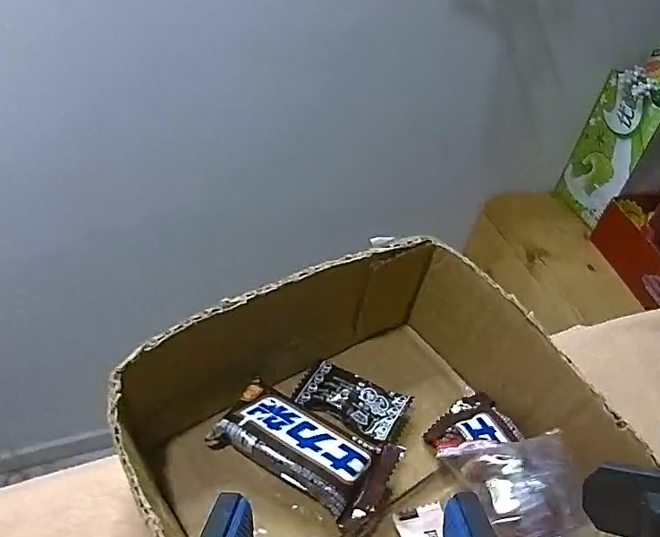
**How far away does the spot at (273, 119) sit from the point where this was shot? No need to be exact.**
~59cm.

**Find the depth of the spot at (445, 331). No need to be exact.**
~27cm.

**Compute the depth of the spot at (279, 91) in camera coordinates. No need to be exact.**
~57cm.

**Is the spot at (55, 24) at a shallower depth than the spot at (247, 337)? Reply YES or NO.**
NO.

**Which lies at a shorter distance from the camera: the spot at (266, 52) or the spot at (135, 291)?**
The spot at (266, 52).

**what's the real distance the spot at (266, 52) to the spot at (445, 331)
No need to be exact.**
~38cm.

